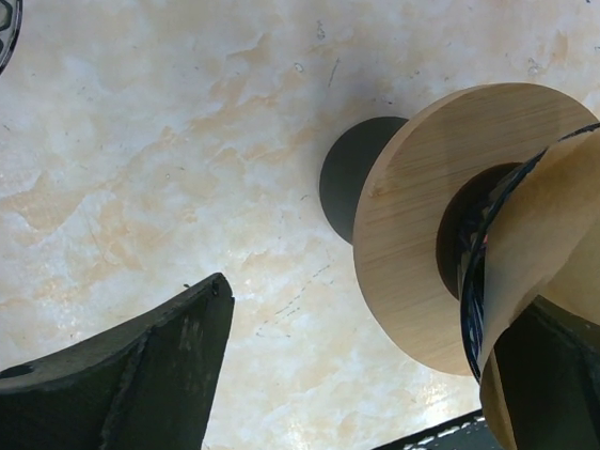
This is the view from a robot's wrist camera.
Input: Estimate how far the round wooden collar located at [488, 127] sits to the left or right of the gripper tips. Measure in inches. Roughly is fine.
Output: For the round wooden collar located at [488, 127]: 2 inches right.
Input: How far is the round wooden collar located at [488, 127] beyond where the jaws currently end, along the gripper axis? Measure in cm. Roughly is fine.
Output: Around 6 centimeters to go.
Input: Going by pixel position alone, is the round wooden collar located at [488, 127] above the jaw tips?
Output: Yes.
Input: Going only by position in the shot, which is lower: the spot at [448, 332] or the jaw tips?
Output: In the shot, the spot at [448, 332] appears lower than the jaw tips.
